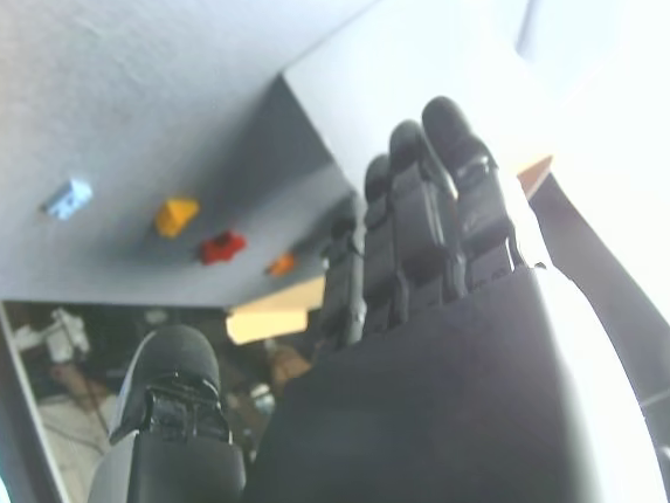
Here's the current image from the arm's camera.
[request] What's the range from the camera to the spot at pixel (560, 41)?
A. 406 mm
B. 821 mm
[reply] A. 406 mm
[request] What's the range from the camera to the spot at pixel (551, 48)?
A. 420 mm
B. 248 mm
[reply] A. 420 mm
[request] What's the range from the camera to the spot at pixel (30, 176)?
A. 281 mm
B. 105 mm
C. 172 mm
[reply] A. 281 mm
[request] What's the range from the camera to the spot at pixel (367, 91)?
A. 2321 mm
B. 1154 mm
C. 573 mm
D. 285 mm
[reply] D. 285 mm
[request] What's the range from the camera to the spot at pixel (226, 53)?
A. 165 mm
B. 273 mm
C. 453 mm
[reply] B. 273 mm
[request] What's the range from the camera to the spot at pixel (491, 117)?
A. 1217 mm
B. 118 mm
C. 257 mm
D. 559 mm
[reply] C. 257 mm
